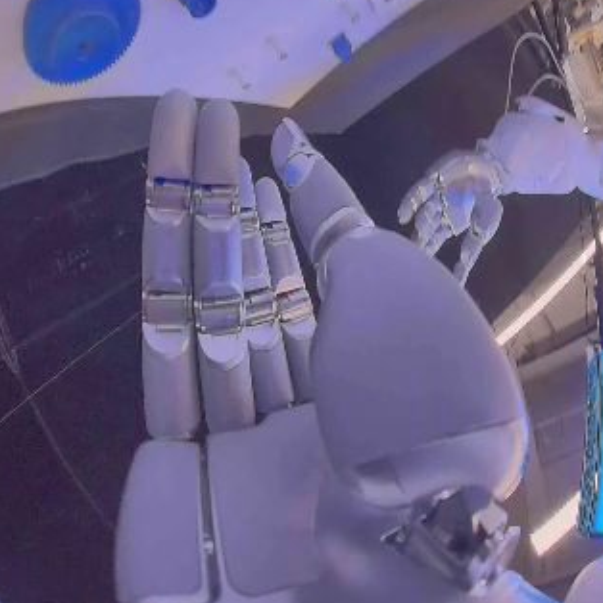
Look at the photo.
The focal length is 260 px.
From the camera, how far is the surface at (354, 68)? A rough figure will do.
About 330 mm.
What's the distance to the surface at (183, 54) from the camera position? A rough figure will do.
About 145 mm.
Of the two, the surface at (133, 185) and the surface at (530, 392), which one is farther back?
The surface at (530, 392).
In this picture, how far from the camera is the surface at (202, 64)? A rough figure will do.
About 166 mm.
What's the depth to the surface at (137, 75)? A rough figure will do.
About 135 mm.
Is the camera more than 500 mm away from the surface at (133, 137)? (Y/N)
N.
